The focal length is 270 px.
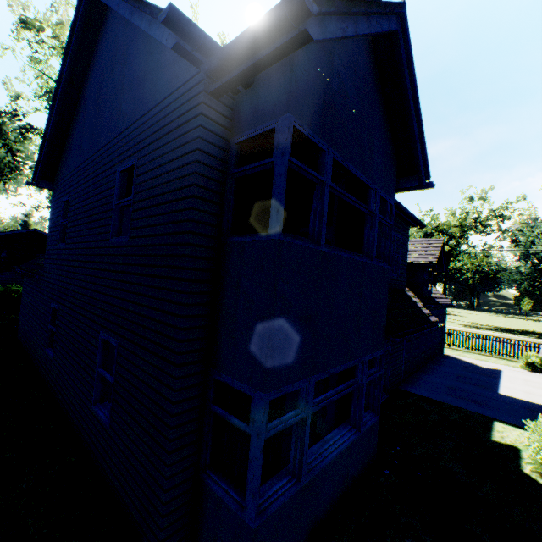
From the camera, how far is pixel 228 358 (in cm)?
381

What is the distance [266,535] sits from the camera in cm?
344

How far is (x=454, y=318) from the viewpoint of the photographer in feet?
158

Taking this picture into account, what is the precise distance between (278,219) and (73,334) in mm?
6830

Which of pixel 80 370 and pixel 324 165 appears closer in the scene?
pixel 324 165

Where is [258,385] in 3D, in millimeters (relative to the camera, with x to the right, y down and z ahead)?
(-154, 1435, 3389)

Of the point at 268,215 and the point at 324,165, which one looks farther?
the point at 324,165

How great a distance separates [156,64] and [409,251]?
47.2ft

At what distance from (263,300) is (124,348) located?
10.1 ft

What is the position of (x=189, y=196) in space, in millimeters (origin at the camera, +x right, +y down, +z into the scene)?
(-1153, -1057, 3822)

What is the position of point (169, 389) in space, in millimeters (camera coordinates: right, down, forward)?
(-1399, 1645, 3746)

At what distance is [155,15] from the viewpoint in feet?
11.8

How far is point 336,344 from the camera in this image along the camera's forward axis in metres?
4.62

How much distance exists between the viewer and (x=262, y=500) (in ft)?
11.9

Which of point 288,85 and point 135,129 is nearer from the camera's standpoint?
point 288,85

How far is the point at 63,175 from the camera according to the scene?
9.53m

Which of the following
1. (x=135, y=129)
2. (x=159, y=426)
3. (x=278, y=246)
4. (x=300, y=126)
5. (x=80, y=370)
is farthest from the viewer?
(x=80, y=370)

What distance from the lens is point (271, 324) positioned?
11.0ft

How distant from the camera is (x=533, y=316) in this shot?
3088 inches

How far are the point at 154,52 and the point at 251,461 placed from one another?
692 cm

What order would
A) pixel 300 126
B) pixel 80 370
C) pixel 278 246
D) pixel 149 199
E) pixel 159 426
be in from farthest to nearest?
pixel 80 370, pixel 149 199, pixel 159 426, pixel 300 126, pixel 278 246

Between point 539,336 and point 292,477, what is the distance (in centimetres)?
4253

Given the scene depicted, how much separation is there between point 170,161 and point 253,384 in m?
3.55
